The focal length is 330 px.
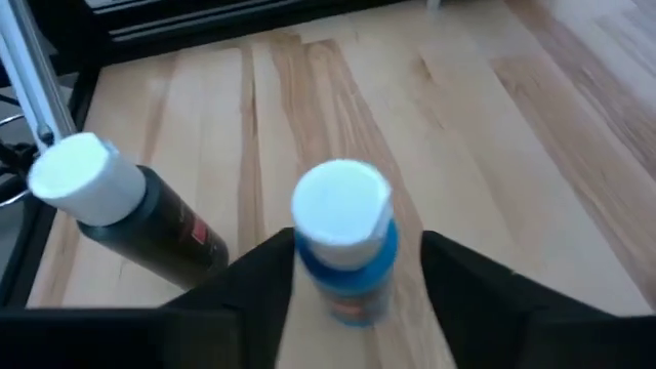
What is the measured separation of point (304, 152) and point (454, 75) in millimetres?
126

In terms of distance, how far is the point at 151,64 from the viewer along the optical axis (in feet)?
0.989

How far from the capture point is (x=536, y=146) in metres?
0.206

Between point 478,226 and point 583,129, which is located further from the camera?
point 583,129

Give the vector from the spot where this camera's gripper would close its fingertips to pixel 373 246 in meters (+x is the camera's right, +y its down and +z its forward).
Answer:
(0.002, -0.002, -0.016)

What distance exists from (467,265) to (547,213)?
0.452 ft

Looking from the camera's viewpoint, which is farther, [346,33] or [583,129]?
[346,33]

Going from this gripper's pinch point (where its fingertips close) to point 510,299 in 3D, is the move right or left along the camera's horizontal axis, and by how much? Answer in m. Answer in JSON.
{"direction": "right", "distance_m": 0.024}

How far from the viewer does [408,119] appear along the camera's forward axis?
0.230m

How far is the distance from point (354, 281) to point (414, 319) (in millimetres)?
77

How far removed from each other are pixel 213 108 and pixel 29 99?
12.8 cm

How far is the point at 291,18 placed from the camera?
301mm

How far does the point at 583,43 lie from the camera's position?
0.247 metres

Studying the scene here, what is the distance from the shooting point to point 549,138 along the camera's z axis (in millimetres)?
208

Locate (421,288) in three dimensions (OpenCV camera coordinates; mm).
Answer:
(48, 52, 171)

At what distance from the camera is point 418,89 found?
0.244 m

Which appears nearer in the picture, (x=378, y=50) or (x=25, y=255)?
(x=25, y=255)

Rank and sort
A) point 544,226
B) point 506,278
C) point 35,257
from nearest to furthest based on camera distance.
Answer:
1. point 506,278
2. point 544,226
3. point 35,257

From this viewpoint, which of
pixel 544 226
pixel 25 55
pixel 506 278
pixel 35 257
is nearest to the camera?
pixel 506 278

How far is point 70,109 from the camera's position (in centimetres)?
27.7

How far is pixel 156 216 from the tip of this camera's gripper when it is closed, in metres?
0.080

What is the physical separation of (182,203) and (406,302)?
0.118 m

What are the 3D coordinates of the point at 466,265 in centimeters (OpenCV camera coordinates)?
(3.2, 1.9, 7.8)

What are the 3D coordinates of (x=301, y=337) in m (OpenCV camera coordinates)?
(-0.013, 0.075, 0.166)

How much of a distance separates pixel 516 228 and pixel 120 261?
9.03 inches

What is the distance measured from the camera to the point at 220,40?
0.306 metres

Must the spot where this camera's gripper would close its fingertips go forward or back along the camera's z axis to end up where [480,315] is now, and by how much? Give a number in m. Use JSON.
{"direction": "back", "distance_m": 0.037}
